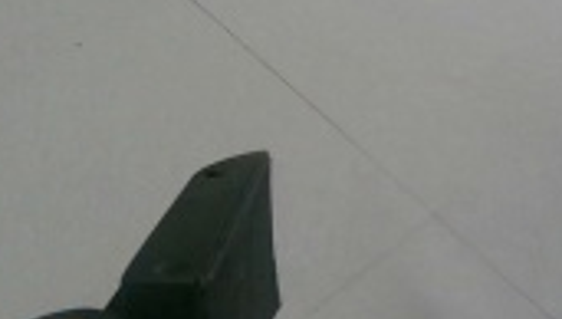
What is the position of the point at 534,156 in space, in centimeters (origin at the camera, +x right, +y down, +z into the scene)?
(6.3, -0.1, 17.1)

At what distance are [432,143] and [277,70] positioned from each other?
0.051 m

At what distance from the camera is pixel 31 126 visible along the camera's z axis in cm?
20.6

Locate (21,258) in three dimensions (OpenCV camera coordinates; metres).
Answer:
(-0.060, 0.023, 0.178)

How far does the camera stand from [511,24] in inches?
7.88

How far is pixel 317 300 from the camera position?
157mm

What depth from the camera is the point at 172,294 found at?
73 mm

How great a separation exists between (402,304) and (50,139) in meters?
0.106

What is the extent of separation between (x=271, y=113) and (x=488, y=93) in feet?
0.191

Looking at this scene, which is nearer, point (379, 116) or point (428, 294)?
point (428, 294)

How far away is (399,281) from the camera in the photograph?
0.156 metres

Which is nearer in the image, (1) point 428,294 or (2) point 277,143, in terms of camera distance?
(1) point 428,294

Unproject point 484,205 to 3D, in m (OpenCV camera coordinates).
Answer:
(0.048, 0.011, 0.164)

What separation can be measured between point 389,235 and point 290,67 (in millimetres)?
63

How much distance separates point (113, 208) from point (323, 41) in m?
0.075

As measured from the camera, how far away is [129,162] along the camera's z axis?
191mm

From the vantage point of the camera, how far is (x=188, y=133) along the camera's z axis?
194 millimetres

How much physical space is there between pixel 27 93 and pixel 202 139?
57 mm

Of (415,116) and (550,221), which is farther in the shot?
(415,116)

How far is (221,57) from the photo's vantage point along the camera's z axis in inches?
8.29

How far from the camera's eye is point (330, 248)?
0.165 metres
